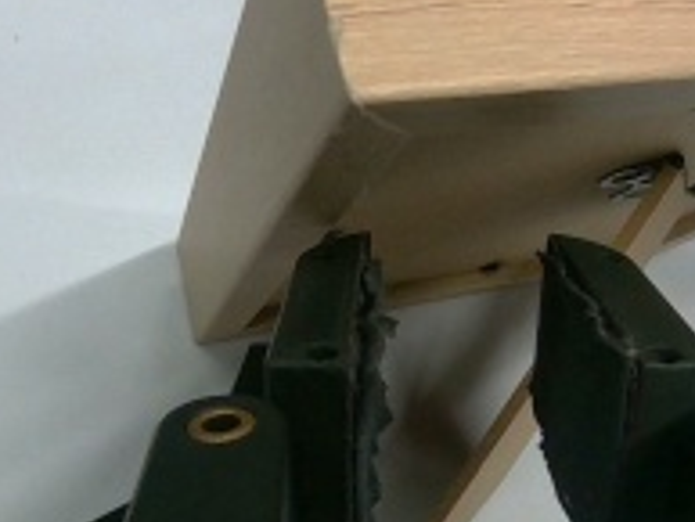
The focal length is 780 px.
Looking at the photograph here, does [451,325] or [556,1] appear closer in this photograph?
[556,1]

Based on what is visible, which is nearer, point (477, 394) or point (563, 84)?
point (563, 84)

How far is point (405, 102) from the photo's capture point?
6.9 cm

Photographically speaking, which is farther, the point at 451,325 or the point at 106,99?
the point at 106,99

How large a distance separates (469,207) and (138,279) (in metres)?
0.10

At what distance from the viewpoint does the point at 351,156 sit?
0.07 meters

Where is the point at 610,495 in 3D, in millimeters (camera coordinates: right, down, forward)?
(27, 24, 77)

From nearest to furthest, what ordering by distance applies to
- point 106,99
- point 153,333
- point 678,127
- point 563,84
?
1. point 563,84
2. point 678,127
3. point 153,333
4. point 106,99

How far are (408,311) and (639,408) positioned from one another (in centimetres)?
11.8

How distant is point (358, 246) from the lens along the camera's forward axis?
96 mm

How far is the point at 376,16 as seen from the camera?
0.07m

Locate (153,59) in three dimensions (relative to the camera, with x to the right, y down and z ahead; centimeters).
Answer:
(-5.6, -5.8, 23.0)

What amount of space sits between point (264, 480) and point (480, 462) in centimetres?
8.5

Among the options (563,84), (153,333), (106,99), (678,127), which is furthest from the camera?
(106,99)

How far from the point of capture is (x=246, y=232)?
96 millimetres

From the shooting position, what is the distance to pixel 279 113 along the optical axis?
0.243ft

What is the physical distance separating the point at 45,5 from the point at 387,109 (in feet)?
0.66

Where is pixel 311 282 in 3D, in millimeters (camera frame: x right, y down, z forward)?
(-4, 2, 87)

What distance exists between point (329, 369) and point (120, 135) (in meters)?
0.16

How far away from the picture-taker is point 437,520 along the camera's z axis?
0.15 metres

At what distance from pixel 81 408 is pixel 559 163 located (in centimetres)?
11.2

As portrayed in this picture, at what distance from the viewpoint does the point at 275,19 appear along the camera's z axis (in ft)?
0.23

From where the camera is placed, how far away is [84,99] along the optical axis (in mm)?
216
